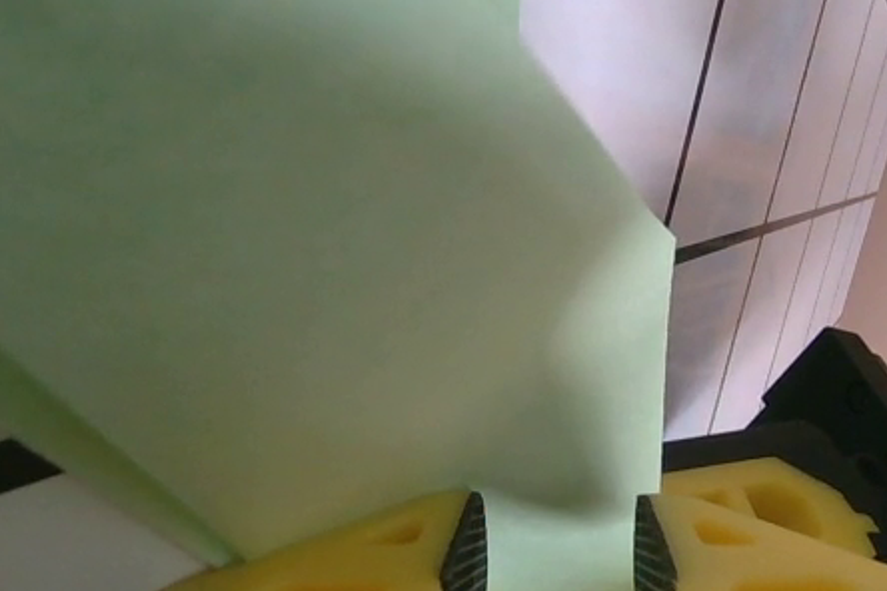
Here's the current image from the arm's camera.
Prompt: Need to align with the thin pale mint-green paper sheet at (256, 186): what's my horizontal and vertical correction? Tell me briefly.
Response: Go 1.0 inches left and 1.9 inches up.

